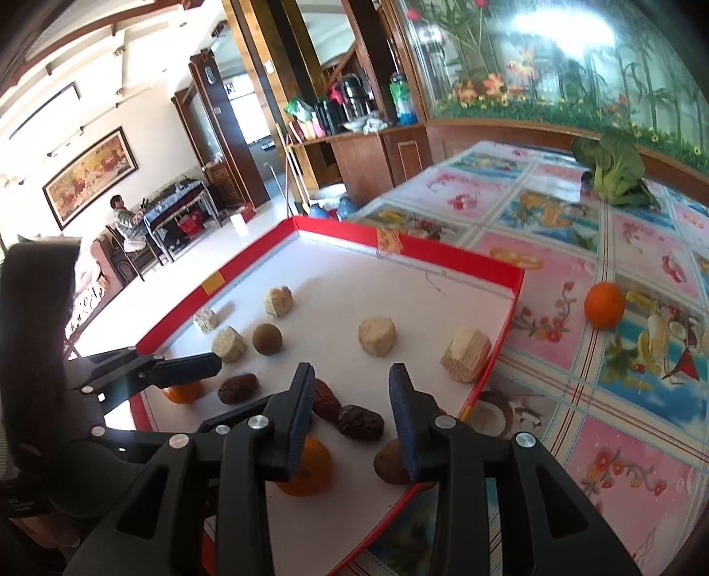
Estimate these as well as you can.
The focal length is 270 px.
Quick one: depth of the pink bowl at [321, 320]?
There isn't a pink bowl in this view.
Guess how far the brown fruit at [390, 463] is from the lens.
It's 10.5 centimeters away.
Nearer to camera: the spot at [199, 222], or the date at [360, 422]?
The date at [360, 422], I think.
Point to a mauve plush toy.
I can't answer that: there isn't a mauve plush toy in the photo.
